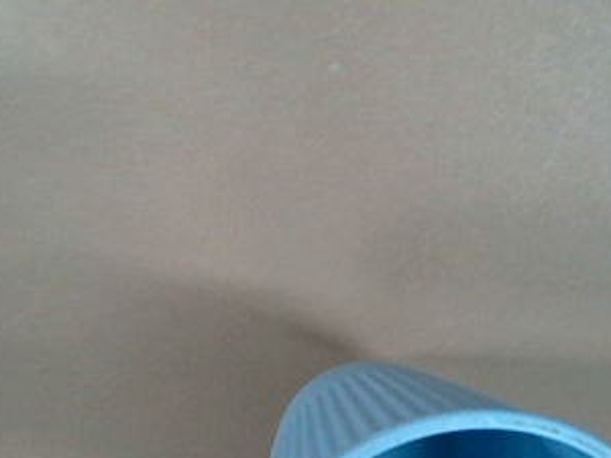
the camera and pixel <123, 253> less than 100 mm apart? Answer: No.
Quick one: depth of pixel <447, 332>, in mm? Number only. Answer: 256
Find the real distance, not the image one, between pixel <573, 131> and pixel <123, 253>. Answer in mm. Number only. Answer: 145
